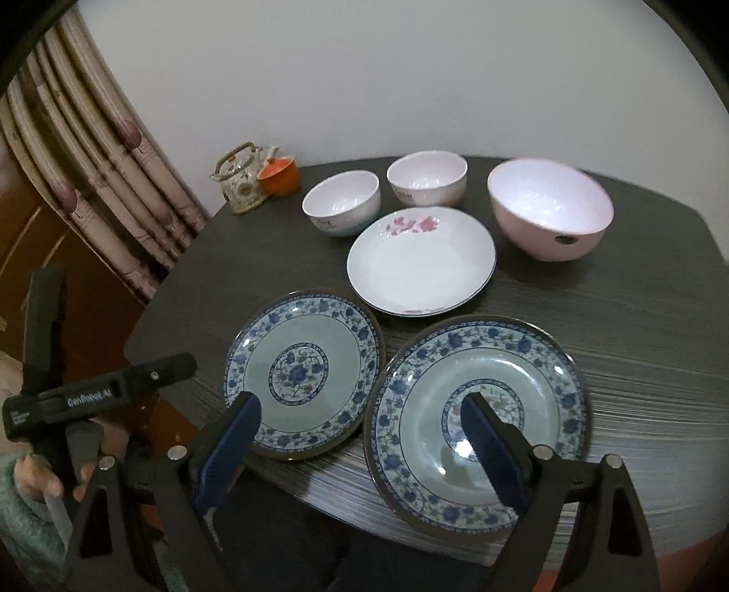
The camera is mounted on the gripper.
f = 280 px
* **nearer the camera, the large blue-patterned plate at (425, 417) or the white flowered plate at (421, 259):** The large blue-patterned plate.
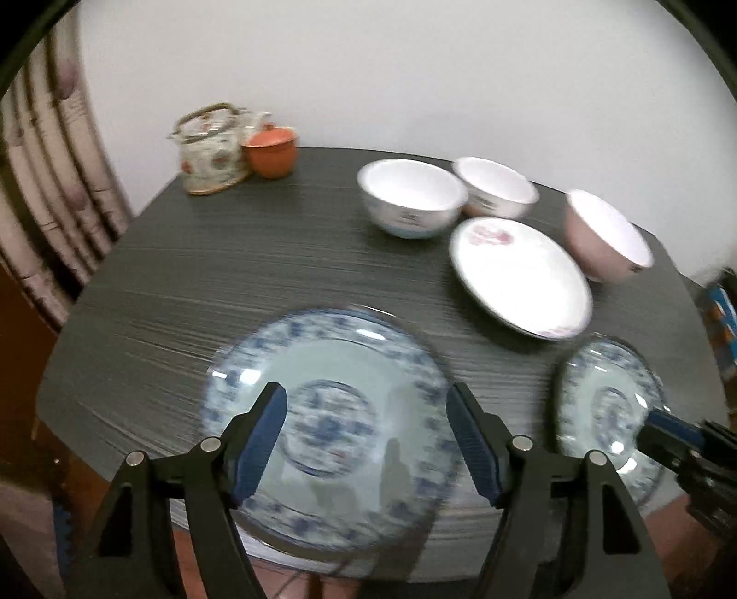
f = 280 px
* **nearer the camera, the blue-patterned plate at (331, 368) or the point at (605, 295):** The blue-patterned plate at (331, 368).
